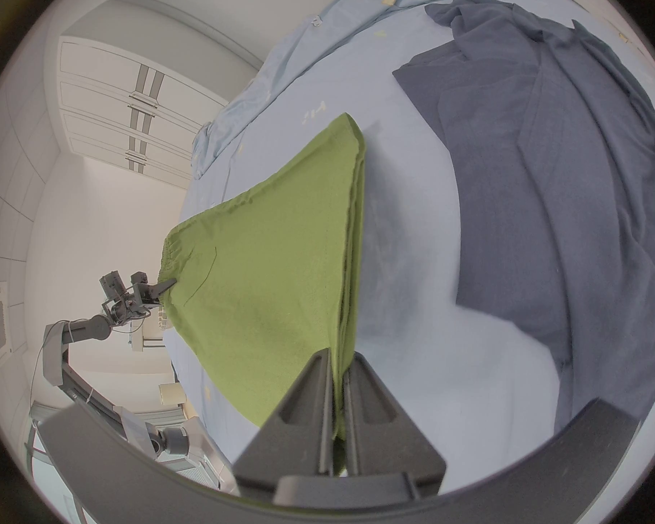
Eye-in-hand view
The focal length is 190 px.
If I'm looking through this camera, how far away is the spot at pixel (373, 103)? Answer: Maybe 7.0 inches.
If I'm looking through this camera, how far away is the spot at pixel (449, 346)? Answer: Maybe 4.0 inches.
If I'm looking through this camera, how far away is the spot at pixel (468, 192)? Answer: Maybe 4.2 inches.
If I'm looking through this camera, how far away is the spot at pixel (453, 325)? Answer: Maybe 4.1 inches.
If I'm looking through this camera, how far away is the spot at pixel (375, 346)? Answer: Maybe 5.3 inches.
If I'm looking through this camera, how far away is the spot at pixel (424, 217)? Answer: Maybe 5.0 inches.
